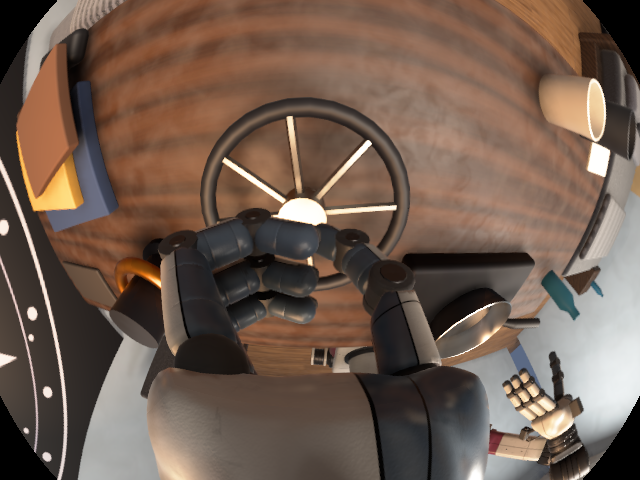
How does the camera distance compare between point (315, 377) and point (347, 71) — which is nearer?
point (315, 377)

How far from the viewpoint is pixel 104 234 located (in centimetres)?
25.0

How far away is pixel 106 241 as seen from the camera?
0.259 metres

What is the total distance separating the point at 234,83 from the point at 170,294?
0.677ft

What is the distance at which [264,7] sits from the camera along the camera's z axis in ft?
0.370

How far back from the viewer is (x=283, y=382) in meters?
0.034

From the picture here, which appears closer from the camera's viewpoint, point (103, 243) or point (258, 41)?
point (258, 41)

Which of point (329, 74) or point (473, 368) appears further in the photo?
point (473, 368)

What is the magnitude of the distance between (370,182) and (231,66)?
0.193m

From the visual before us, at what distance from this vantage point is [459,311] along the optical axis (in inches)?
10.03

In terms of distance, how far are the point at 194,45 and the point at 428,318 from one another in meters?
0.485

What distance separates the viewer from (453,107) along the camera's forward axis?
170mm

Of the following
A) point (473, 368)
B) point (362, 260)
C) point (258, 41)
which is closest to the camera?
point (362, 260)

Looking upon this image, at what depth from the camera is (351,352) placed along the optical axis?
78.5 cm

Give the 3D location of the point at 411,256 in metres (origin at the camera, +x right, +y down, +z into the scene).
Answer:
(0.120, 0.022, 0.264)

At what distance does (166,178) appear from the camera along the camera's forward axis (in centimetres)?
21.0

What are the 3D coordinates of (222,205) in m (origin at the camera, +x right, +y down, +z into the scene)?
(-0.116, -0.041, 0.235)

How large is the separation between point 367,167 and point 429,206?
95 mm

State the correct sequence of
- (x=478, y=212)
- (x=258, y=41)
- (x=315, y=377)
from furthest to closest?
1. (x=478, y=212)
2. (x=258, y=41)
3. (x=315, y=377)

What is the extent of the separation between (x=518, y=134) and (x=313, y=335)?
0.481 metres

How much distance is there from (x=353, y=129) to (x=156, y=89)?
226 mm

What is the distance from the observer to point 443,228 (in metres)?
0.257

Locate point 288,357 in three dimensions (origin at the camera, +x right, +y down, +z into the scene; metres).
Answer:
(-0.324, 1.208, 1.961)
